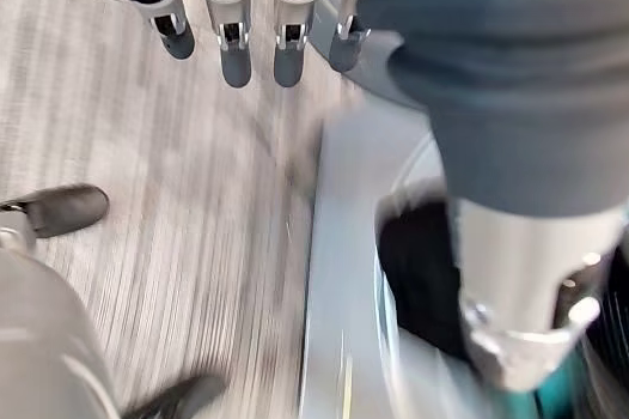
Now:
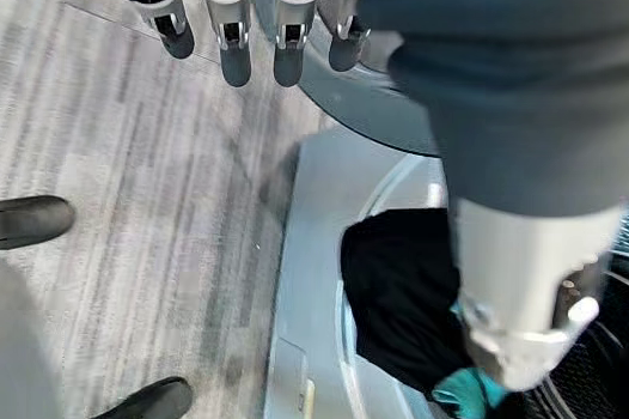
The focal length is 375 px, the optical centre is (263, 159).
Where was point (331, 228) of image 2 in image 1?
[363, 202]
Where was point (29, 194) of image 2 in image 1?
[62, 183]
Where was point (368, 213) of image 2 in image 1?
[403, 184]
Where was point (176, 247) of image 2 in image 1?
[207, 230]
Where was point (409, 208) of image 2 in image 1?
hidden
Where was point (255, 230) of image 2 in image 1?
[283, 208]
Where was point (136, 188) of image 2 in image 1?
[164, 173]
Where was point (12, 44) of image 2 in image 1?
[28, 33]
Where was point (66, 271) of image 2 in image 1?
[102, 258]
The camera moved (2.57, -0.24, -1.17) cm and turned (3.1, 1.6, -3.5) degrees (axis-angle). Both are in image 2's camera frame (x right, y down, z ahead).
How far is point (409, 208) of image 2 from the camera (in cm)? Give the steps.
Same point in image 1: hidden, so can't triangulate
Depth by eye ≈ 48.2 cm
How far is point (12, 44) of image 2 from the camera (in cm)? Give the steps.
Same point in image 1: (28, 33)
Lens distortion: small
Without the rotation = (28, 33) rotated by (-3.1, -1.6, 3.5) degrees = (25, 39)
Parallax in x = 25 − 12 = 13 px
Pixels from centre = 25 − 263 = -238 px
Depth = (focal length × move right − pixels from centre × move ahead) ÷ parallax = (375 × 2.57 − (-238) × (-1.17)) ÷ 13 = (963.75 − 278.46) ÷ 13 = 685.29 ÷ 13 = 52.7 cm
